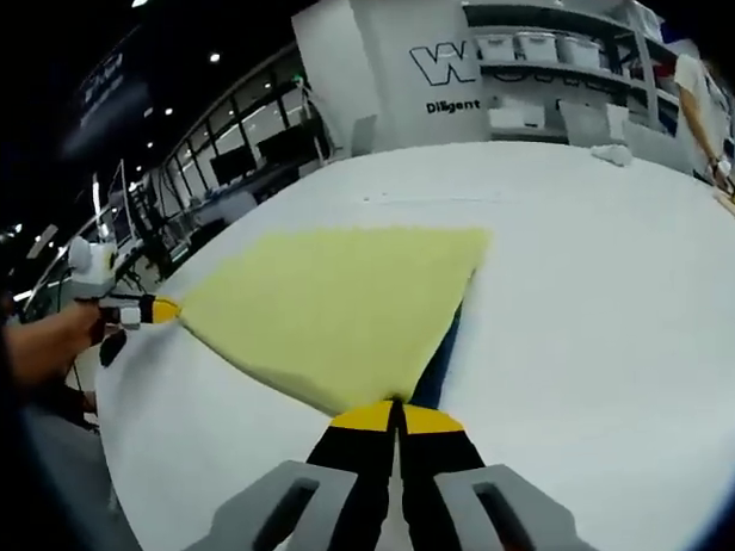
What's the depth to the spot at pixel (556, 264), in centimeters? ~18.1 centimeters
What distance separates the spot at pixel (430, 388) from the camera, in centimeters? ~13.3 centimeters
I'm wondering how far the spot at pixel (263, 150) is from the spot at pixel (241, 113). In centimeters, please. ~109.5 centimeters
What's the distance to the spot at pixel (242, 121) from the camera position, in centimeters? ~335.3 centimeters
closer one? the spot at pixel (337, 261) / the spot at pixel (263, 150) The spot at pixel (337, 261)
